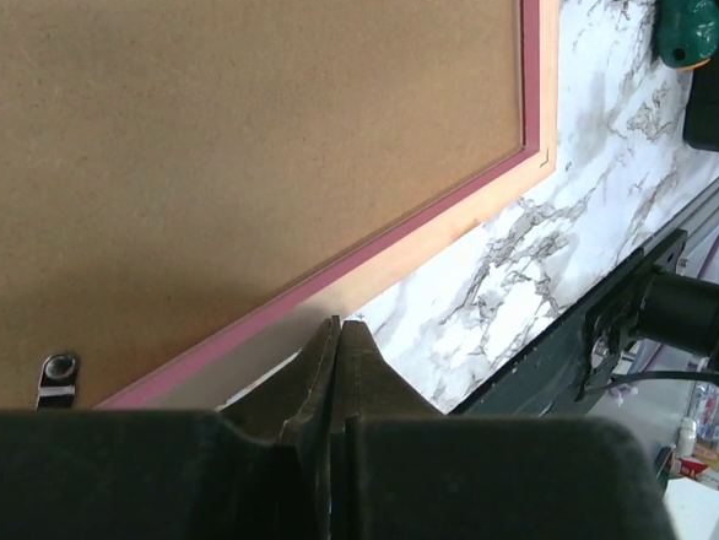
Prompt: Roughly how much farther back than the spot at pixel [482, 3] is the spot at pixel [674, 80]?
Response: 18.0 cm more distance.

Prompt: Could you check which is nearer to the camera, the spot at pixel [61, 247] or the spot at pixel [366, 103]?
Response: I'd say the spot at pixel [61, 247].

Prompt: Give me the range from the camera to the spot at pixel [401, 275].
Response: About 17.2 cm from the camera.

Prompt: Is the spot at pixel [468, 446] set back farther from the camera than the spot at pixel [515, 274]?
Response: No.

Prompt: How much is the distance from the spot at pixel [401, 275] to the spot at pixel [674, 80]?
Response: About 32.0 cm apart.

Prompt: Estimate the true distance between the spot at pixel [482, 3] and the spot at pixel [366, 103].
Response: Just about 6.7 cm.

